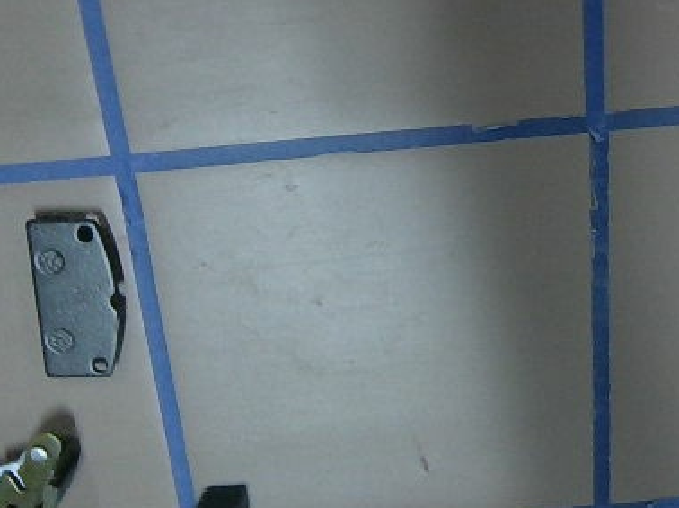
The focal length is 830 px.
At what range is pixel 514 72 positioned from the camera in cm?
40.1

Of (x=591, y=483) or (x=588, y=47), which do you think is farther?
(x=591, y=483)

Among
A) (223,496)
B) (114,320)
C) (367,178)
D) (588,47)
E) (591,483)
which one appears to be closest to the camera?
(223,496)

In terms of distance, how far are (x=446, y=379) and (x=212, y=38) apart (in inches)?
8.66

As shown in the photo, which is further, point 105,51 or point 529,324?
point 529,324

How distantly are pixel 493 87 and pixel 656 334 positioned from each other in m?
0.17

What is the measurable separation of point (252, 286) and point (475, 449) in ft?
0.52

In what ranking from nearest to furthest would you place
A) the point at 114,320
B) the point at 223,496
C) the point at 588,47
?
1. the point at 223,496
2. the point at 588,47
3. the point at 114,320

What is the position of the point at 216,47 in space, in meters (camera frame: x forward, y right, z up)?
(0.407, -0.059, 0.100)

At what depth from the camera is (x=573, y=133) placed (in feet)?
1.34

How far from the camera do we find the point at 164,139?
1.394ft

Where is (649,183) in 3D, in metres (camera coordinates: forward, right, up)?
(0.416, 0.160, 0.036)

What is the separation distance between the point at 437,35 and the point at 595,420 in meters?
0.24

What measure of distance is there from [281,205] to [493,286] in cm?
12.0

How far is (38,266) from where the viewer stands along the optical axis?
44.3 cm

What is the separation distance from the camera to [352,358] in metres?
0.46

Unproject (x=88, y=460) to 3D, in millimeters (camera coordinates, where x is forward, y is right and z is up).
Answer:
(497, -140, -116)

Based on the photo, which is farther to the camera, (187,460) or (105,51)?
(187,460)

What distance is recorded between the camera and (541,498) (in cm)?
49.0

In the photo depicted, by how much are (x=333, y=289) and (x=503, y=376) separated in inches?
4.23

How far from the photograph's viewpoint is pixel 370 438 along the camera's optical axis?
0.48 m

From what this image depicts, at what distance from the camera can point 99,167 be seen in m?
0.43

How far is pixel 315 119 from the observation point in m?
0.42
